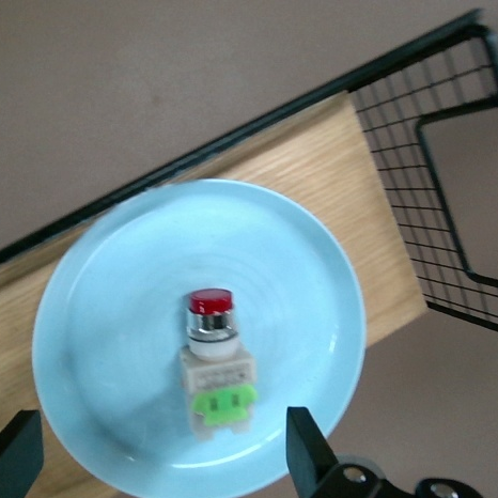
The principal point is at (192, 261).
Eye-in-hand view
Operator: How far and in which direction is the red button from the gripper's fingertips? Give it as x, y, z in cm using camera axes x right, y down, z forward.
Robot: [1.8, -4.1, 4.9]
